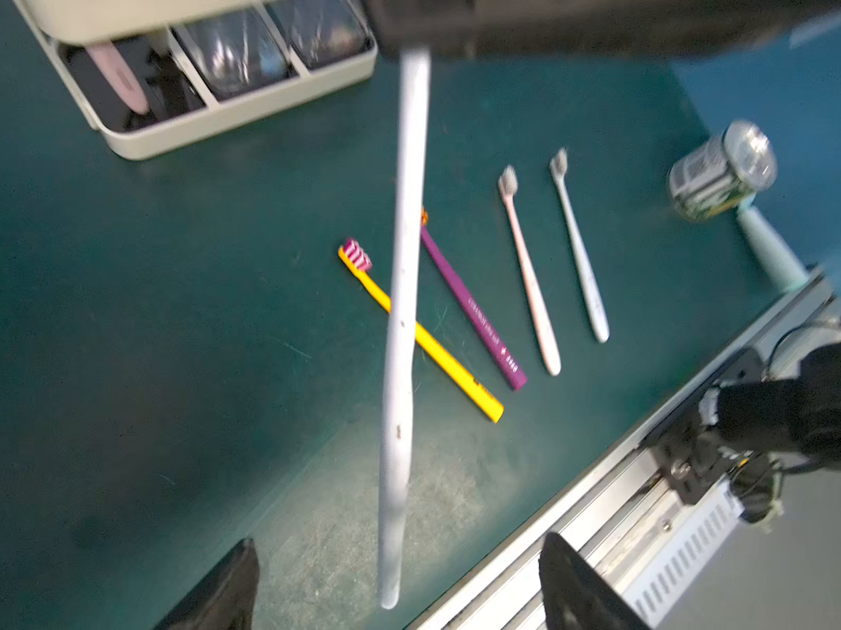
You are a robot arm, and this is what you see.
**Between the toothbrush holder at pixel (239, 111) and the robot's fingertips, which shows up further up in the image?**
the toothbrush holder at pixel (239, 111)

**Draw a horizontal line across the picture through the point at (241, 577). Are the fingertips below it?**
no

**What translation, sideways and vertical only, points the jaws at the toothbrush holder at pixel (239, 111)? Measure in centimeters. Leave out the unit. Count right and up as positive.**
-11.5, 11.3

